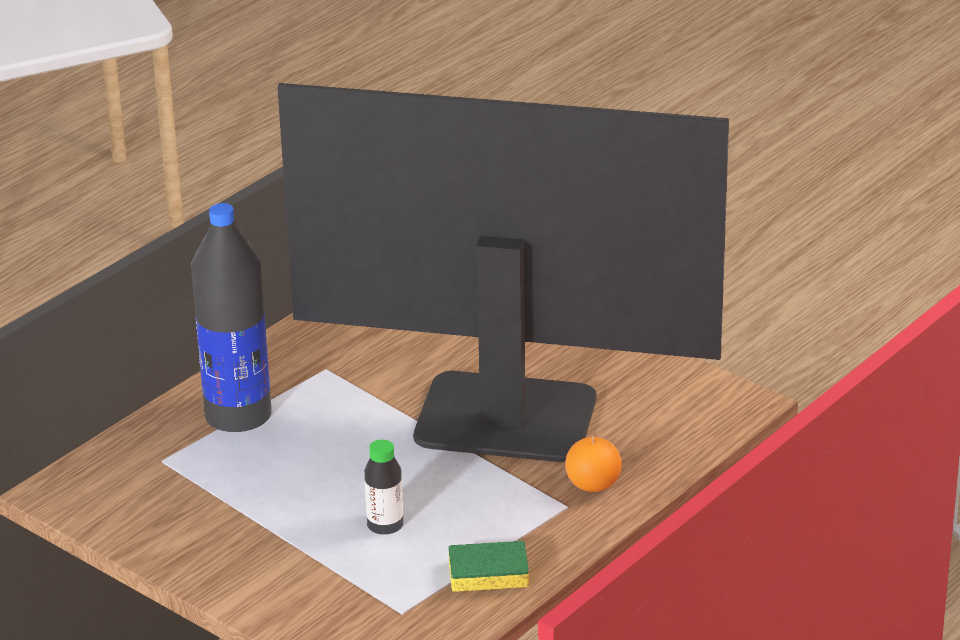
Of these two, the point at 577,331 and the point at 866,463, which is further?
the point at 577,331

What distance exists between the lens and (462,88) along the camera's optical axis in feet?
18.40

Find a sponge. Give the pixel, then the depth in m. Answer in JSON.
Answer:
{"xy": [488, 566], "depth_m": 3.269}

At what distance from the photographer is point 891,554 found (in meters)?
3.41

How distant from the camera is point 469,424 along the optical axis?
354.3 centimetres

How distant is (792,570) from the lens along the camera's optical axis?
10.500 ft

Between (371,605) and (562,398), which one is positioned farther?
(562,398)

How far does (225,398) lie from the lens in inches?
138.91

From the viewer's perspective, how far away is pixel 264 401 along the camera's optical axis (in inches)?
140.03

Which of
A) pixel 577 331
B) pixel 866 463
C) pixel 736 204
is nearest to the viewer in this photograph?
pixel 866 463

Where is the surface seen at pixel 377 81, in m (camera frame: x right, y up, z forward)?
(-0.211, 0.492, 5.640)

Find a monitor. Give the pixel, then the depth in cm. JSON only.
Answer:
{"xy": [506, 242], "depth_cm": 340.2}

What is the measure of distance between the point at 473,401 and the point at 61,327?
55.8cm

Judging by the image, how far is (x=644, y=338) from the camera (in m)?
3.45

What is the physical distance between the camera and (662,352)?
136.23 inches

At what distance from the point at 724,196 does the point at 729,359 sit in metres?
1.47

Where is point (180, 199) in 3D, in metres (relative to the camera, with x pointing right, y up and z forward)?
(-0.551, 0.222, 5.030)

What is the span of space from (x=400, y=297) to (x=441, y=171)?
20.0 centimetres

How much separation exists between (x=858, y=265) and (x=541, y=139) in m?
1.80
